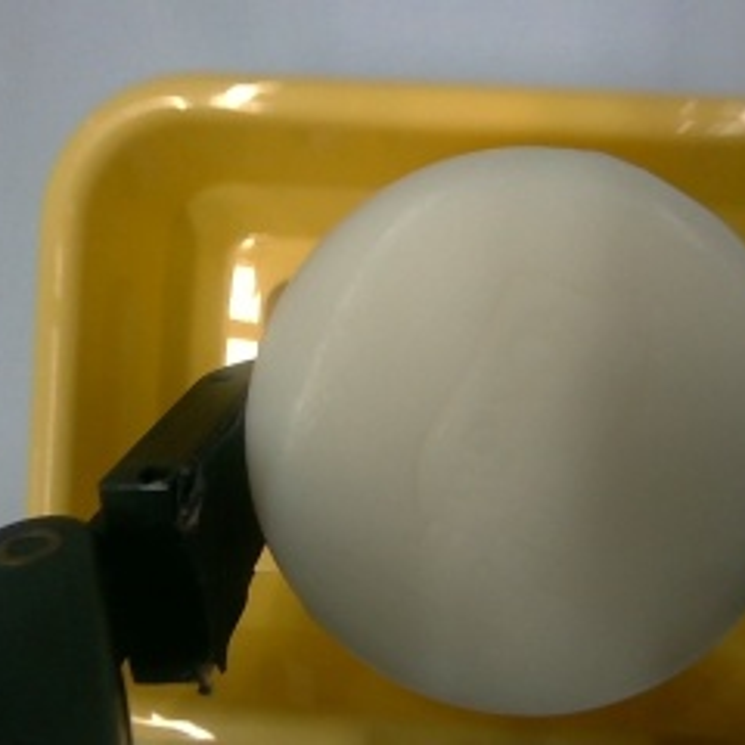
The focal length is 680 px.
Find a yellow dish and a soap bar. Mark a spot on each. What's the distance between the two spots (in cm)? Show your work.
Yellow dish: pixel (215, 166), depth: about 10.3 cm
Soap bar: pixel (532, 405), depth: about 6.2 cm
Offset across the image: about 5.5 cm
Depth offset = 10.3 - 6.2 = 4.1 cm
Distance = sqrt(offset across the image^2 + depth offset^2) = sqrt(5.5^2 + 4.1^2) = 6.9 cm
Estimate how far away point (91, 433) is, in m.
0.098
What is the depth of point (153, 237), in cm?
10.5
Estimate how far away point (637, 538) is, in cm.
6.3
